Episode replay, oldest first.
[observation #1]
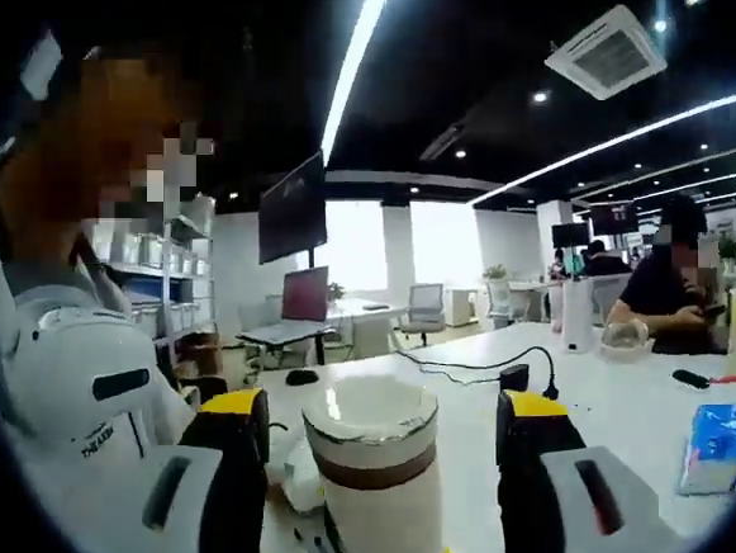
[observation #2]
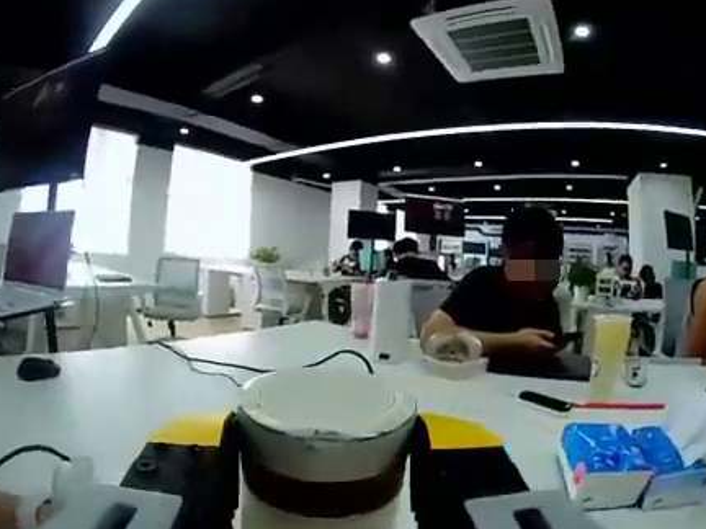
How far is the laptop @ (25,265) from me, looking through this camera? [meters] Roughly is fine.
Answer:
0.7 m
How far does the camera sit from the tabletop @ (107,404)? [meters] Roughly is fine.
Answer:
0.4 m
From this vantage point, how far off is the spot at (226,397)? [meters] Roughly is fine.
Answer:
0.6 m
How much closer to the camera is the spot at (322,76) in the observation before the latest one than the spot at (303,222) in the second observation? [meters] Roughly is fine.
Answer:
4.4 m
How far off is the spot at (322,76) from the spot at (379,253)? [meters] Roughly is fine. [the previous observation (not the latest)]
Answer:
3.5 m
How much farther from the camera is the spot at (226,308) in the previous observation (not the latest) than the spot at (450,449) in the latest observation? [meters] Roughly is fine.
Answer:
4.1 m
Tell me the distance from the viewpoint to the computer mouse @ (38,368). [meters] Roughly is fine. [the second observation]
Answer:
0.4 m
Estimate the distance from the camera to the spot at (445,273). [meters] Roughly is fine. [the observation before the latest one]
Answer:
5.5 m
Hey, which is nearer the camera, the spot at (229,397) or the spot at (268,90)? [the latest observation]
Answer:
The spot at (229,397)
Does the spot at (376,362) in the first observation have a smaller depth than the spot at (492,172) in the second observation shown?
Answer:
Yes
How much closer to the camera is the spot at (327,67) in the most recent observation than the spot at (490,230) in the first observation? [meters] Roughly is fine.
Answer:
2.4 m
